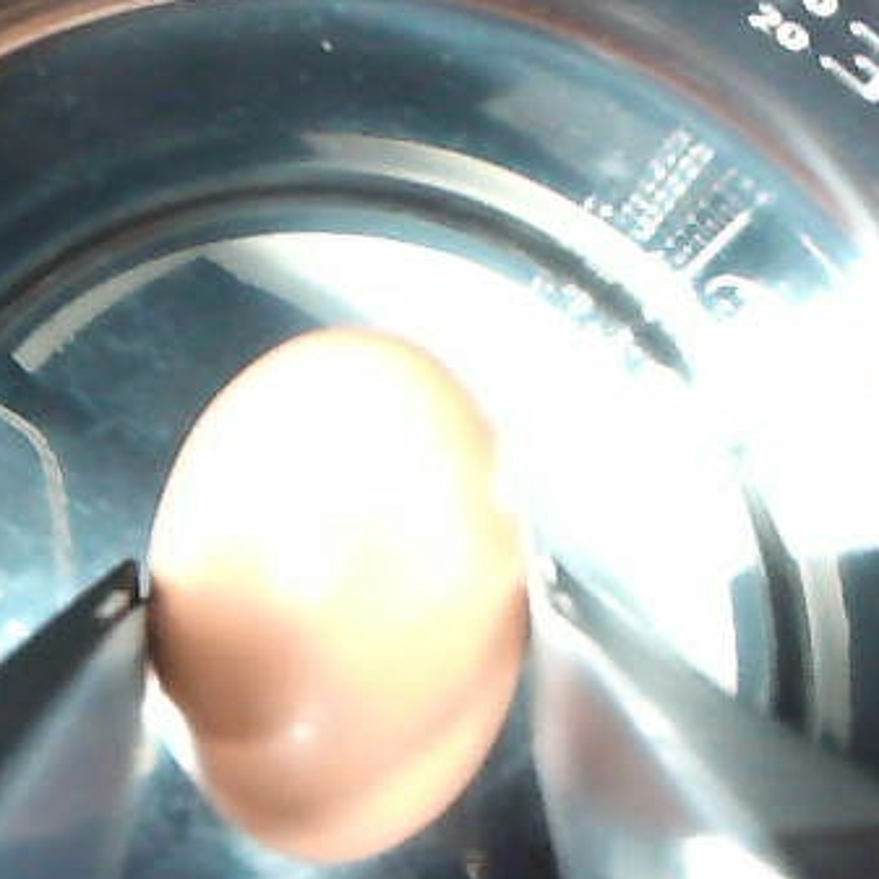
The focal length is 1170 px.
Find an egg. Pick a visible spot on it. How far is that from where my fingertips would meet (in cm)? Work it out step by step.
Where the fingertips would meet: at (340, 591), depth ≈ 13.4 cm
Egg: at (340, 538), depth ≈ 12.1 cm
Forward = object depth − fingertip depth = 12.1 − 13.4 = -1.3 cm
Right of the fingertips ≈ 0.0 cm
Down from the fingertips ≈ -0.8 cm
Distance = √(forward² + right² + down²) = √((-1.3)² + 0.0² + (-0.8)²) = 1.5 cm
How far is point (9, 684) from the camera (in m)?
0.110
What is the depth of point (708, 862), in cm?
9.9
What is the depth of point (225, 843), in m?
0.169
